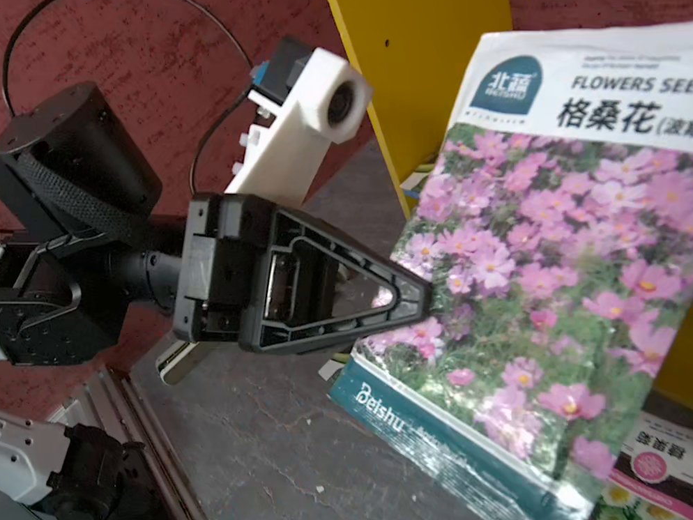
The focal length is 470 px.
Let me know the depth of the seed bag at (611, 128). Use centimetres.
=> approx. 16.0 cm
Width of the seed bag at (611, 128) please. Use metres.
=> approx. 0.102 m
